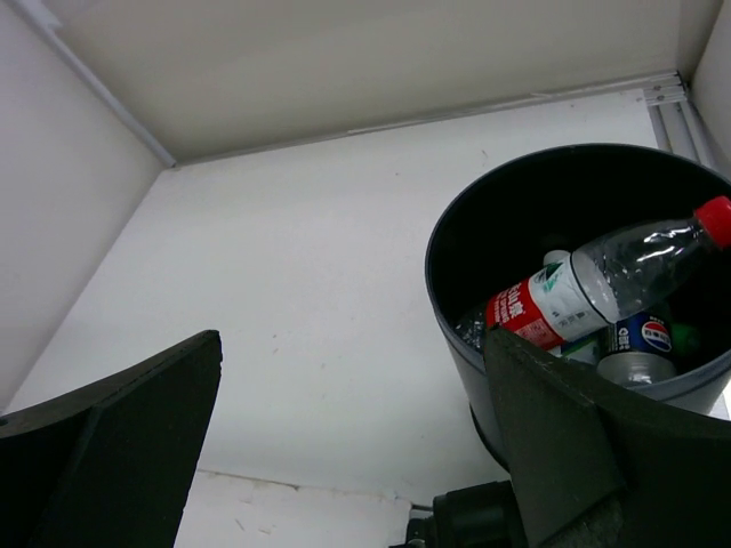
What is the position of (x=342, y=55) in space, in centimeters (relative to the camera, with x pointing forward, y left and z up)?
(88.2, 5.0, 43.6)

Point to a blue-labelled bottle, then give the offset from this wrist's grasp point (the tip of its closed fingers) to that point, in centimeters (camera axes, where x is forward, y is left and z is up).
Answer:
(647, 343), offset (20.2, -22.5, -3.2)

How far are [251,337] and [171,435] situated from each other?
0.627m

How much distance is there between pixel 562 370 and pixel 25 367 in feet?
3.464

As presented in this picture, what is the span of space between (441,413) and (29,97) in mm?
1011

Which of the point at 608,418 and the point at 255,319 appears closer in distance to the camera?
the point at 608,418

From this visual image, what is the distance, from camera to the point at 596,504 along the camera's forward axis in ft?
0.249

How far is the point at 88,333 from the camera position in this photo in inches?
34.13

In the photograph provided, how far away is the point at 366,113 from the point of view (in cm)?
98.2

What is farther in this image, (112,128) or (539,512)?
(112,128)

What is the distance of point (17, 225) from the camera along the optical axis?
0.875 m

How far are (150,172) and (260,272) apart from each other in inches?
23.06

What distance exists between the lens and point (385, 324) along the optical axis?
0.649 metres

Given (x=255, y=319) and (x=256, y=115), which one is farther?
(x=256, y=115)

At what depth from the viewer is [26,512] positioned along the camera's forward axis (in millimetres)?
65

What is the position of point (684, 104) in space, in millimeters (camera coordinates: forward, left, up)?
(725, -515, 281)

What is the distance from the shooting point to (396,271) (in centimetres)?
70.1

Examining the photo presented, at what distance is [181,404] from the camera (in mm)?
115
